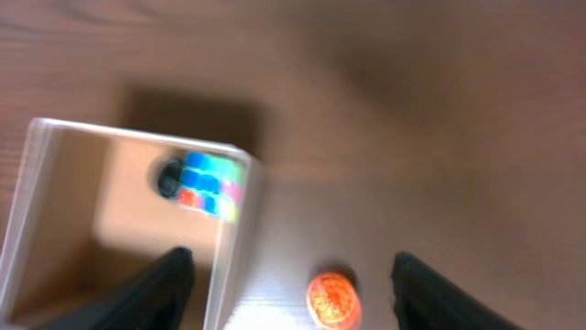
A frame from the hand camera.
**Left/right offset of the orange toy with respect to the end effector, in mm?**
45 millimetres right.

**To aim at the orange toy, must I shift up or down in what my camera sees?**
Down.

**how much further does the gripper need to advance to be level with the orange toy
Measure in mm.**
About 159 millimetres.

